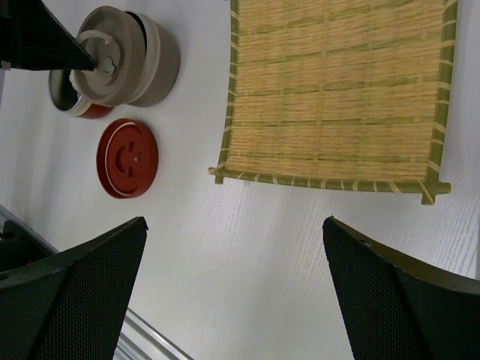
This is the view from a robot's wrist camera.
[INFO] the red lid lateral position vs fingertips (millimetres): left: 161
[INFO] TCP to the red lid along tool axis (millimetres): 234
